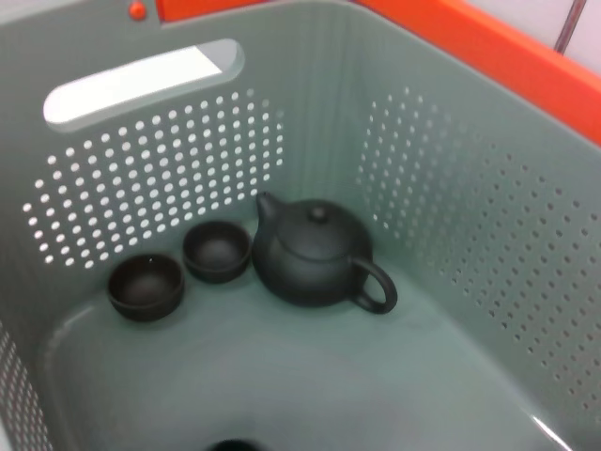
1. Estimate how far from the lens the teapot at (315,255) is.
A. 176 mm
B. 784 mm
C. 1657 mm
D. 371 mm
D
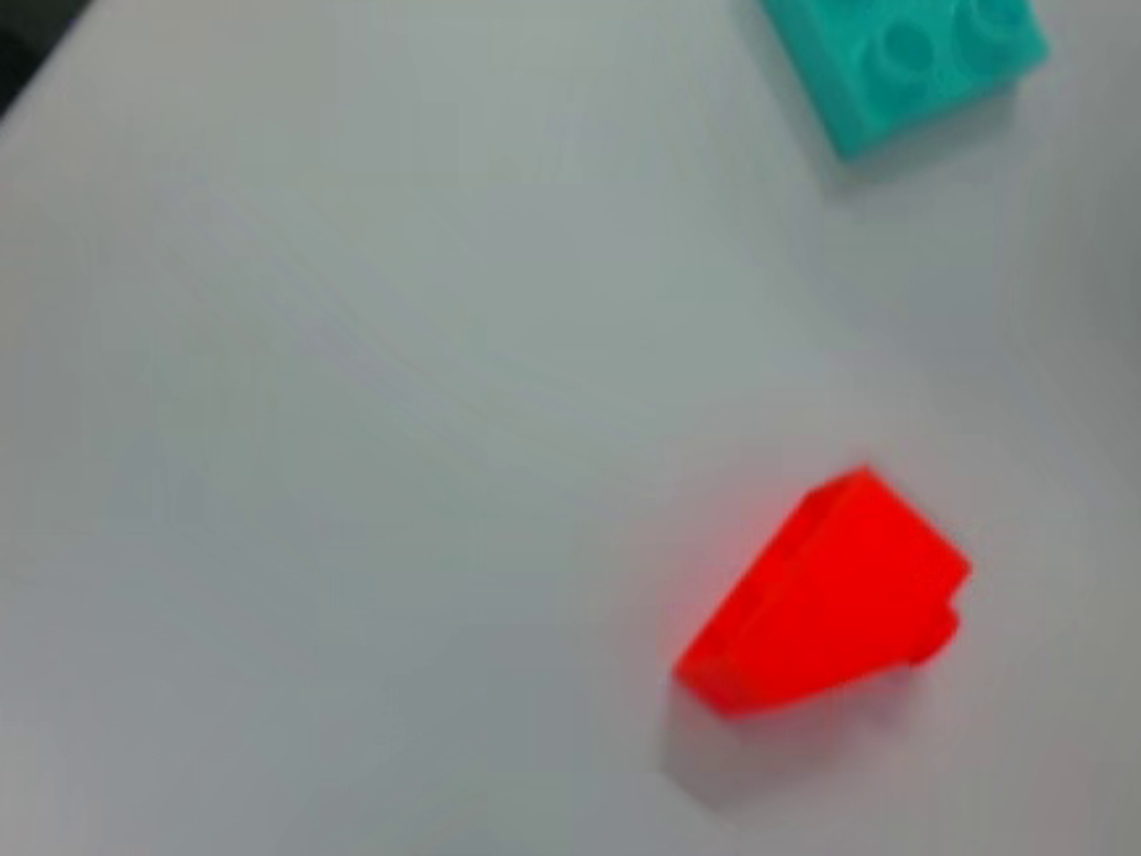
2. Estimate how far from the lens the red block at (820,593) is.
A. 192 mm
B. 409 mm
A
